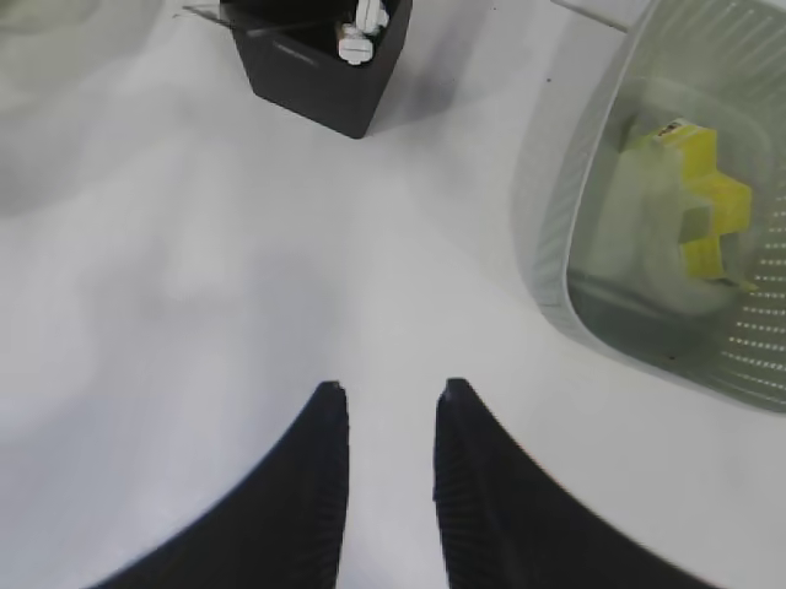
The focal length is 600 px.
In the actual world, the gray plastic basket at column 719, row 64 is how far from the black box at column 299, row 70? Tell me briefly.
I'd say 250 mm.
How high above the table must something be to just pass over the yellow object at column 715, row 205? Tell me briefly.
It reaches 42 mm.
